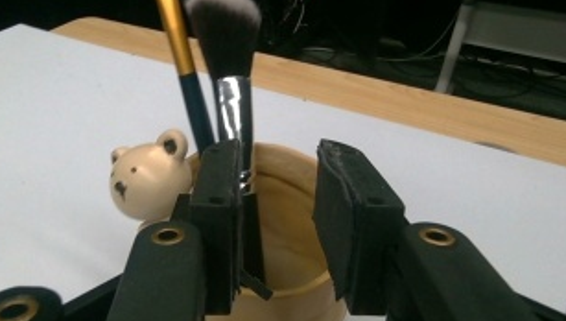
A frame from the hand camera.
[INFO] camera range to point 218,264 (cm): 7.6
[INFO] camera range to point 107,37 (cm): 49.2
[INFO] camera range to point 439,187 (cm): 26.1
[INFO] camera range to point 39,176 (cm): 26.5
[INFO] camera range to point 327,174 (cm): 9.3
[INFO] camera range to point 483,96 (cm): 170.4
